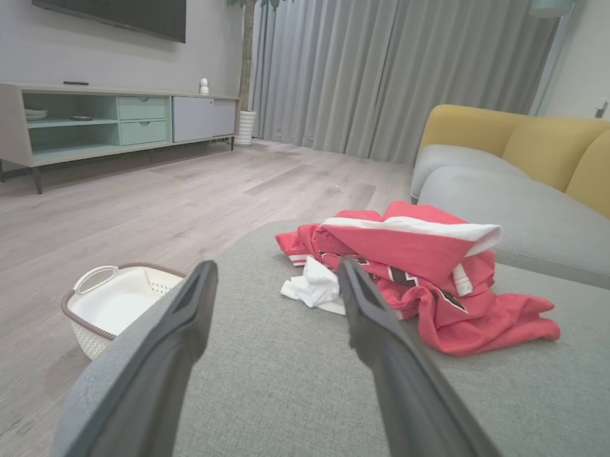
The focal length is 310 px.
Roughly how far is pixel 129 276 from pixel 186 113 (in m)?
1.894

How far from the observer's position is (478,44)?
3256 millimetres

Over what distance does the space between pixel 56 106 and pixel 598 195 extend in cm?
259.5

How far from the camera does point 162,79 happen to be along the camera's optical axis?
8.099ft

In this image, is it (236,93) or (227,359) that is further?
(236,93)

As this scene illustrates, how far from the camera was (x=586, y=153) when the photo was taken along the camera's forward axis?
1473 mm

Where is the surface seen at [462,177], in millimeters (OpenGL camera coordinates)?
(636, 206, -1318)

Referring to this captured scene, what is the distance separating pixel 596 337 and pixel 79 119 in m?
2.137

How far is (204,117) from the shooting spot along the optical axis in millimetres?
2533

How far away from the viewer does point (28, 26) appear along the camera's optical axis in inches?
58.07

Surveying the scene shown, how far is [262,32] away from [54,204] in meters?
3.325

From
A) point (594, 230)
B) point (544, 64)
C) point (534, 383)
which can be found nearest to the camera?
point (534, 383)

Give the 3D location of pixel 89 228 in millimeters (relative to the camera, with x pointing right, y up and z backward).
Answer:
(-910, 3, -1225)

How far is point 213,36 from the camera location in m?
2.935

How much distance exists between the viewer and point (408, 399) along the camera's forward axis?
6.1 cm

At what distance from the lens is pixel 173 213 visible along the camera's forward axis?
148.4cm

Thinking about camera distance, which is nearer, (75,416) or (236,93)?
(75,416)

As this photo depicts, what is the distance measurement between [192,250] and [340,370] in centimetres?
103.6

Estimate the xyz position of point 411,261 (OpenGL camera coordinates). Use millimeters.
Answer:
(102, -33, -309)

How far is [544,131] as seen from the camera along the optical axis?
75.62 inches

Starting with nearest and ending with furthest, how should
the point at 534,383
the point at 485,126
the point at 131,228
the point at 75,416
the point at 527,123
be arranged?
1. the point at 75,416
2. the point at 534,383
3. the point at 131,228
4. the point at 527,123
5. the point at 485,126

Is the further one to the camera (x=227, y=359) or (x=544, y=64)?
(x=544, y=64)

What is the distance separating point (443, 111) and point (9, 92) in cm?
293.7
